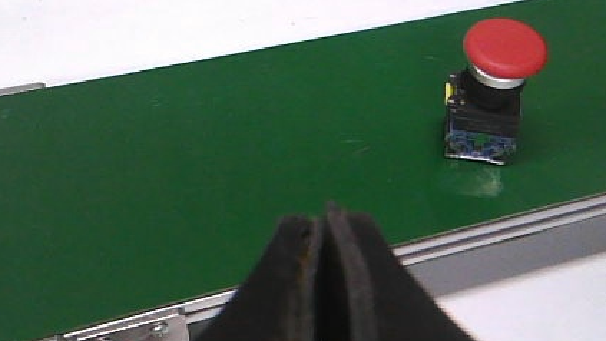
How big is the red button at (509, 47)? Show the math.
Actual size ≈ 3.8 cm
Opposite edges: (464, 47), (546, 47)
Size in pixels = 546 - 464 = 82 px
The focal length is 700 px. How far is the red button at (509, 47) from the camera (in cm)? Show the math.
Distance from the camera = focal length * actual size / size in pixels = 700 * 3.8 / 82 = 32.4 cm
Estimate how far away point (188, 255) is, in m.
0.337
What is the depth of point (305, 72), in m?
0.420
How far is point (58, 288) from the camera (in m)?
0.324
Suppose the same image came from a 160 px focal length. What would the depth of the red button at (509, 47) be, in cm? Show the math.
Distance from the camera = focal length * actual size / size in pixels = 160 * 3.8 / 82 = 7.4 cm
